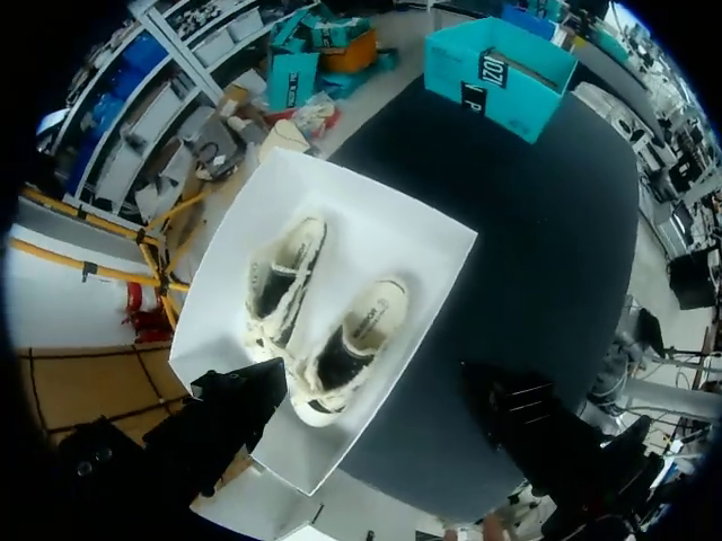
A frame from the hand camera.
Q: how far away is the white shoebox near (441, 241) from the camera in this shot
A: Approx. 30.1 centimeters.
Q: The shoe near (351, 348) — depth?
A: Approx. 28.0 centimeters.
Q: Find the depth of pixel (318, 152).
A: Approx. 125.4 centimeters.
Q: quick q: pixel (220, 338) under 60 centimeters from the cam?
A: Yes.
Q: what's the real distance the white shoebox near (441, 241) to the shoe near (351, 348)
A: Approx. 17.8 centimeters.
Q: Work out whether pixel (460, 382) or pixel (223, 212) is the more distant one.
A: Pixel (223, 212).
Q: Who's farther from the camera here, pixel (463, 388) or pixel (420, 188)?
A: Pixel (420, 188).
